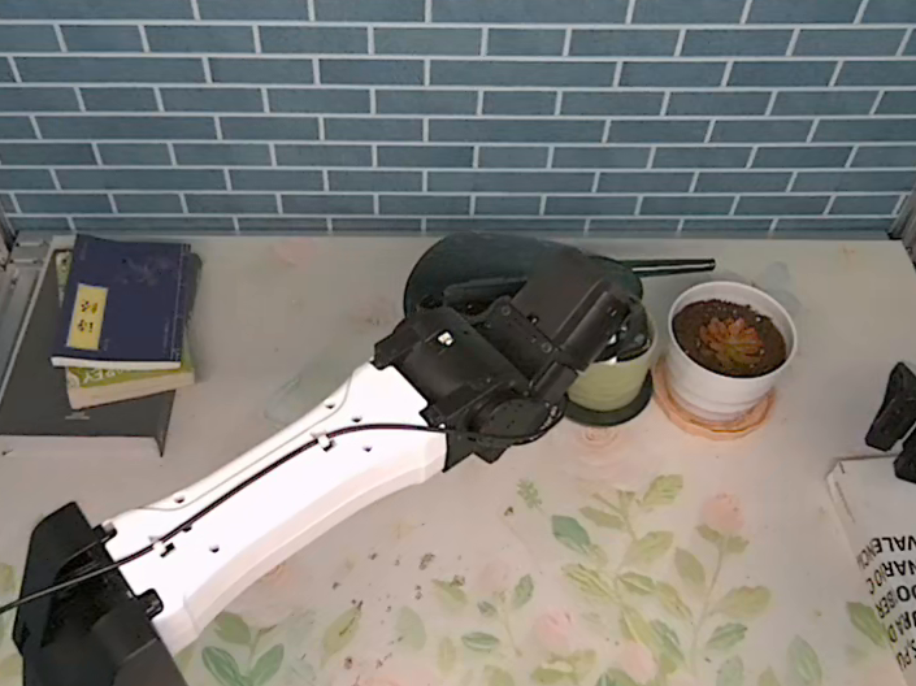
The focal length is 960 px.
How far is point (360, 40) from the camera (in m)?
1.050
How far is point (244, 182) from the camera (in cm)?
121.1
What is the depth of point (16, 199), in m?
1.222
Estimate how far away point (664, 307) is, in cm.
100.9
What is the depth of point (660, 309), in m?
1.010
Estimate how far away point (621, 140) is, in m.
1.159
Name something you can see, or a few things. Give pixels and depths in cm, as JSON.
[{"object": "dark blue book", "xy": [107, 273], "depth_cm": 108.7}]
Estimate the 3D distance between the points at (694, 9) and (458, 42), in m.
0.255
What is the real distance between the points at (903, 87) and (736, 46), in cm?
21.9
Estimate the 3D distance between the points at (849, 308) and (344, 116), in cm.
66.0
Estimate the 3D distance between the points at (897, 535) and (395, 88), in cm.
70.3
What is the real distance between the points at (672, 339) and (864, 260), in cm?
40.9
